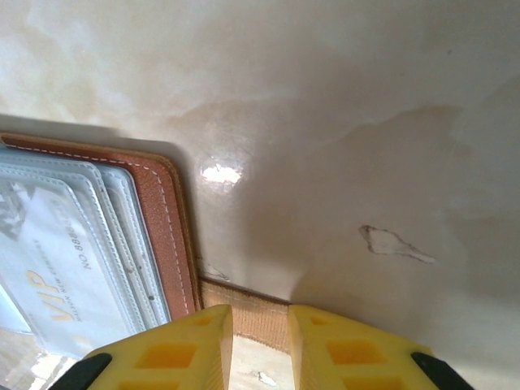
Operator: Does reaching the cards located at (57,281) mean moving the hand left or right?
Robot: left
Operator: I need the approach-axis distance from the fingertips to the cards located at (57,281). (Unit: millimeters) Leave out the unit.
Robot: 14
